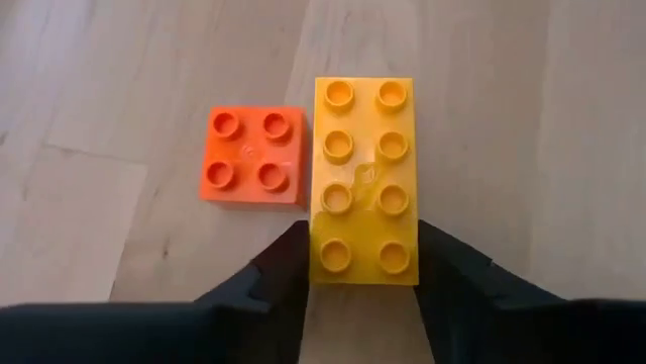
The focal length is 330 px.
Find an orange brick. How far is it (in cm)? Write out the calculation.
Pixel: (254, 153)
Edges: (205, 154), (304, 157)
Size in the image = sqrt((304 - 205)^2 + (157 - 154)^2) = 99 px
Physical size ≈ 3.1 cm
Depth = focal length * physical size / size in the image = 330 * 3.1 / 99 = 10.3 cm
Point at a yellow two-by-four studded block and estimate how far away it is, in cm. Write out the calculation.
Pixel: (364, 171)
Edges: (363, 78), (363, 283)
Size in the image = 283 - 78 = 205 px
Physical size ≈ 6.2 cm
Depth = focal length * physical size / size in the image = 330 * 6.2 / 205 = 10.0 cm
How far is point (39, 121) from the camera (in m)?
0.13
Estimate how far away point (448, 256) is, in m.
0.08
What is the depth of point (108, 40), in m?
0.14
